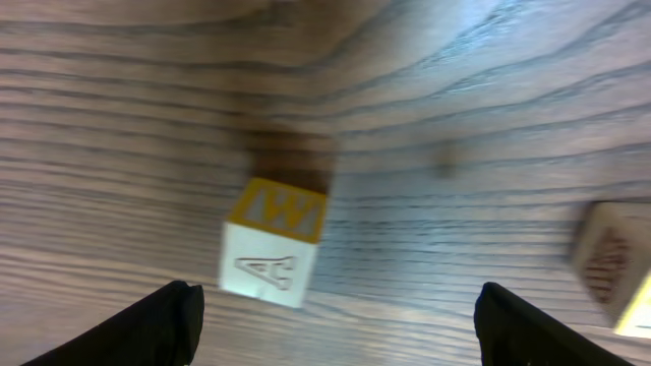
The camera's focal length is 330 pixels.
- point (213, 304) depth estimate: 166 mm
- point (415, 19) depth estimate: 95 mm
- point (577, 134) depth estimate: 105 mm
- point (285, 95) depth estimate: 110 mm
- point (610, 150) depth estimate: 106 mm
